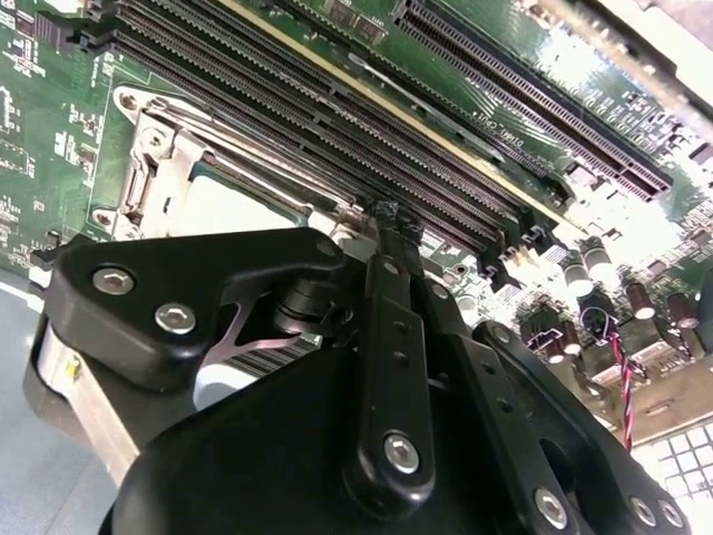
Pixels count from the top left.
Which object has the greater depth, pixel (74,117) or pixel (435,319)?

pixel (74,117)

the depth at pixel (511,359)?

109 mm

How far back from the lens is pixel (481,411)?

78 mm

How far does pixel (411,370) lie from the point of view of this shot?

80 mm

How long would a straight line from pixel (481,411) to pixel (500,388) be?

10 mm

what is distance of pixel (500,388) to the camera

85 mm

